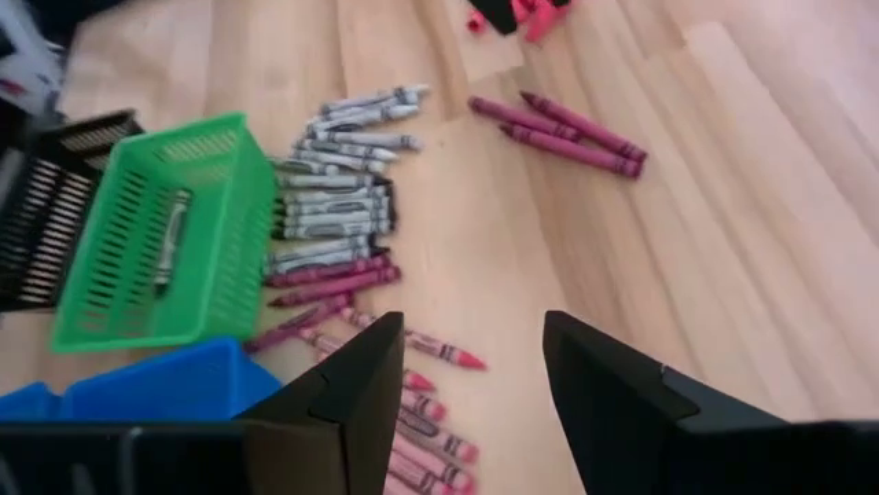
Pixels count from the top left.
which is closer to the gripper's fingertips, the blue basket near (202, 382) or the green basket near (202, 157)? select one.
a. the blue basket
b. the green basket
a
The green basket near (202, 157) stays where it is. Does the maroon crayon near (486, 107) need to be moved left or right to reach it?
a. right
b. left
b
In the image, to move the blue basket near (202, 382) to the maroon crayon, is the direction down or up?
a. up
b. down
a
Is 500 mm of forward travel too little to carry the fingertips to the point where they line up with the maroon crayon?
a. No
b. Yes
a
